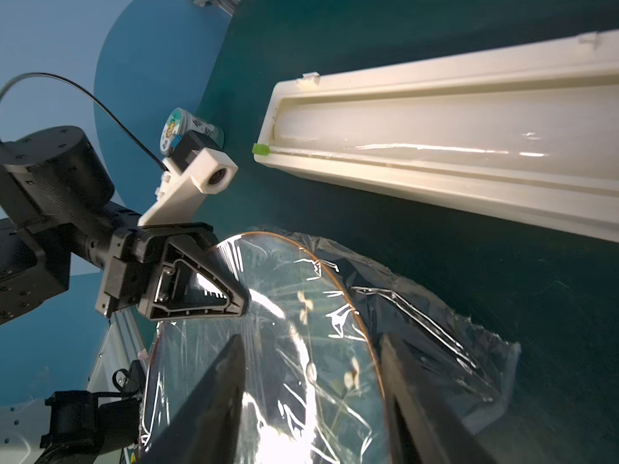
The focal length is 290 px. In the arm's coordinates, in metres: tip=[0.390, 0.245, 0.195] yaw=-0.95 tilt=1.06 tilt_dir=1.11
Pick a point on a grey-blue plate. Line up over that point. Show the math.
Grey-blue plate: at (286, 306)
Going straight down, the gripper lands at: (461, 348)
Gap right in the image ≈ -0.060 m
Gap up in the image ≈ 0.023 m
Image right, in the arm's axes = (cos(yaw), sin(yaw)) = (cos(-0.95), sin(-0.95)) = (0.582, -0.813)
Image up, in the arm's axes = (-sin(yaw), cos(yaw)) = (0.813, 0.582)
Move = gap right * image right + gap up * image up = -0.060 * (0.582, -0.813) + 0.023 * (0.813, 0.582) = (-0.016, 0.062) m
New position = tip + move = (0.390, 0.245) + (-0.016, 0.062) = (0.374, 0.307) m
Length of the move = sqrt((-0.016)^2 + 0.062^2) = 0.064 m
Lined up to begin with (within 0.02 m)? 0.064 >= 0.02, so no
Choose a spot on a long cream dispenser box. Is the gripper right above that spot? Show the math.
Long cream dispenser box: at (497, 149)
Going straight down, the gripper lands at: (461, 348)
Gap right in the image ≈ 0.060 m
Gap up in the image ≈ 0.108 m
Image right, in the arm's axes = (cos(yaw), sin(yaw)) = (cos(-0.95), sin(-0.95)) = (0.582, -0.813)
Image up, in the arm's axes = (-sin(yaw), cos(yaw)) = (0.813, 0.582)
Move = gap right * image right + gap up * image up = 0.060 * (0.582, -0.813) + 0.108 * (0.813, 0.582) = (0.123, 0.014) m
New position = tip + move = (0.390, 0.245) + (0.123, 0.014) = (0.513, 0.259) m
Length of the move = sqrt(0.123^2 + 0.014^2) = 0.124 m
Lined up (within 0.02 m)? 0.124 >= 0.02, so no
